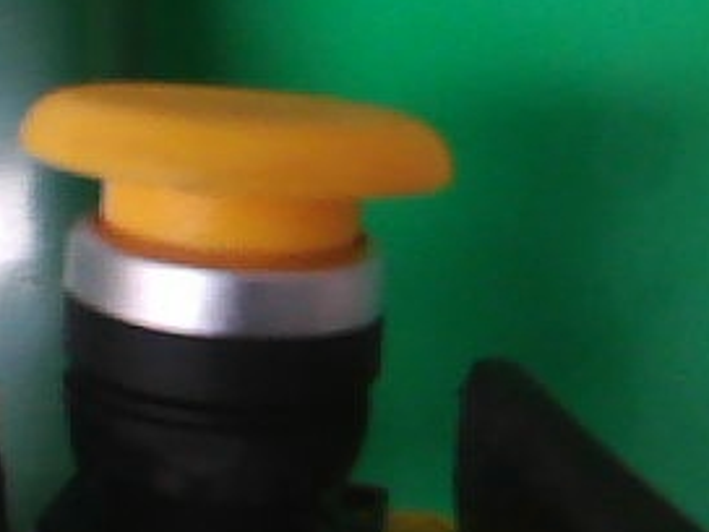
- which one closer to camera, point (269, 488) or point (684, 82)?
- Point (269, 488) is the nearer one.
- Give an estimate of the distance between point (353, 95) and point (444, 58). Report lengths in millimeters.
- Straight line: 19 mm.
- Of point (353, 142) and point (444, 58), which sits deeper in the scene?
- Point (444, 58) lies farther out.
- If you stretched a string from point (353, 142) straight to point (520, 27), how long would it be, in millimeters?
- Looks like 156 mm.
- Which is closer: point (115, 204), point (353, 95)?
- Point (115, 204).
- the camera and point (520, 27) more than 100 mm apart? True or false?
- true
- I'm wondering how far point (269, 488) is from point (115, 204). Report lengths in millimeters.
- 26 mm or so.
